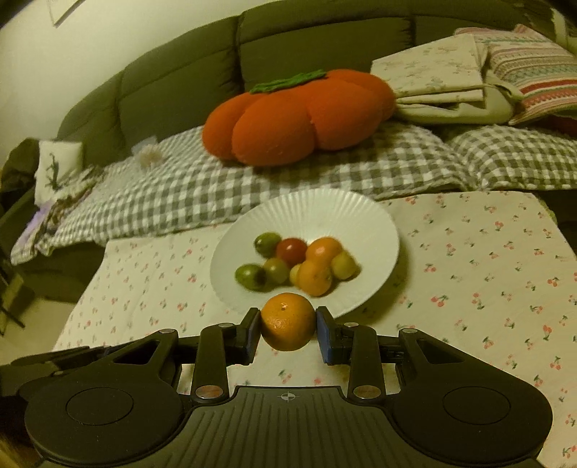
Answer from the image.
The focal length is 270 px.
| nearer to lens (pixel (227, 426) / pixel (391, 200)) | Pixel (227, 426) |
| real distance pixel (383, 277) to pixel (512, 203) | 249 millimeters |
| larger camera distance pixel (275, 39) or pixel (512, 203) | Pixel (275, 39) |
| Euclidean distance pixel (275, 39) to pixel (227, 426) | 960 millimeters |
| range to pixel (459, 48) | 371 millimeters |
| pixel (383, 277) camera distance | 231 millimeters |
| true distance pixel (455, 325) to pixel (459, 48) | 575 millimeters |
